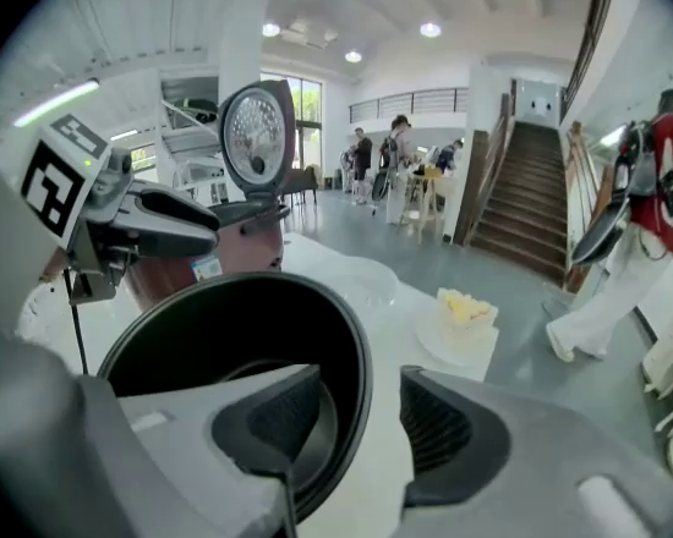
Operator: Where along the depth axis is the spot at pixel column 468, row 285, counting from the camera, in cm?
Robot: 133 centimeters.
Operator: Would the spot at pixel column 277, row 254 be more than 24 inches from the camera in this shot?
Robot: No.
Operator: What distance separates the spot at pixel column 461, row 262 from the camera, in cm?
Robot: 162 centimeters.
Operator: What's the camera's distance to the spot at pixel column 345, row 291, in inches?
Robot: 16 inches.
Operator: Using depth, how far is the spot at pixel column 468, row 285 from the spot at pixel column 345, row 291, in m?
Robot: 1.43 meters.
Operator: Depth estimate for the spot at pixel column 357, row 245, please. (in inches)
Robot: 85 inches.
